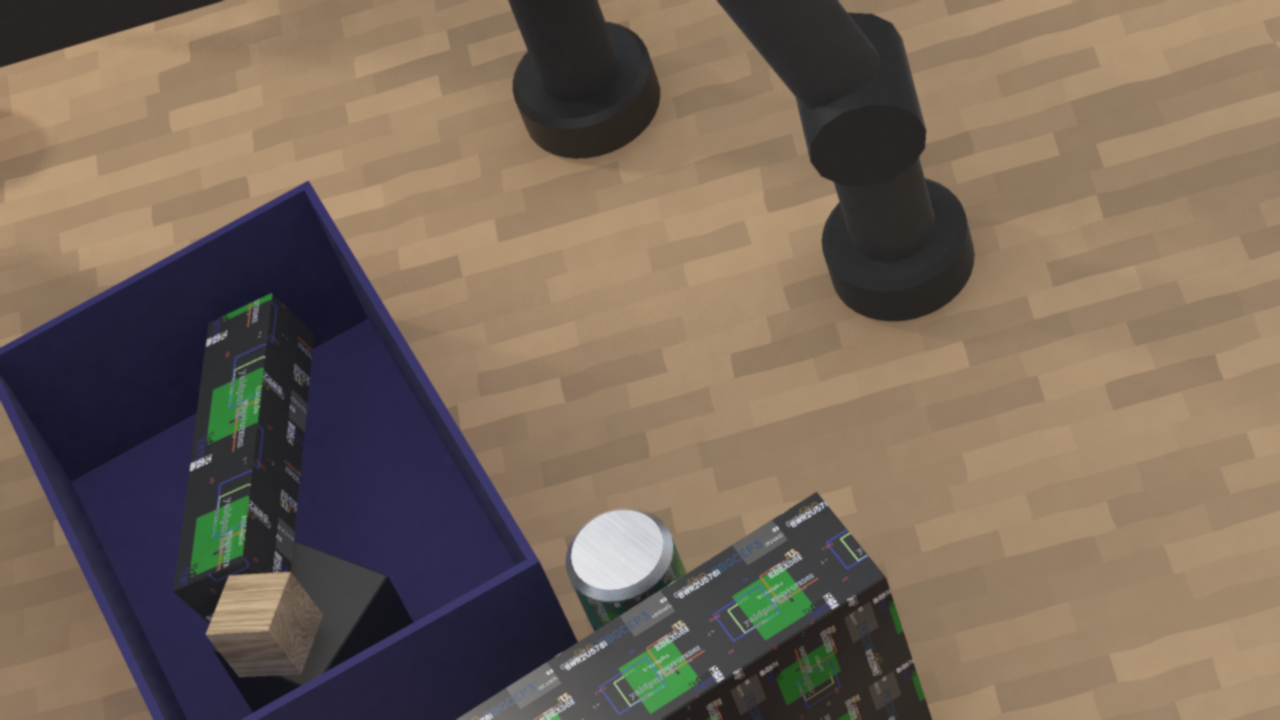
<question>i need the depth for the block at 264,624
[A] 6.9 m
[B] 1.6 m
[C] 3.3 m</question>
<answer>[B] 1.6 m</answer>
<question>The box at 245,452 is how far from the camera?
[A] 2.5 m
[B] 1.7 m
[C] 5.7 m
[D] 3.8 m</question>
<answer>[B] 1.7 m</answer>
<question>Tell me how far into the scene the spot at pixel 145,93 sits, measured from the camera.
[A] 2.0 m
[B] 4.1 m
[C] 8.2 m</question>
<answer>[A] 2.0 m</answer>
<question>distance camera the spot at pixel 1129,272
[A] 1.8 m
[B] 0.9 m</question>
<answer>[A] 1.8 m</answer>
<question>Check whether the distance from the camera to the spot at pixel 1049,577 exceeds 0.9 m.
[A] Yes
[B] No</question>
<answer>[A] Yes</answer>
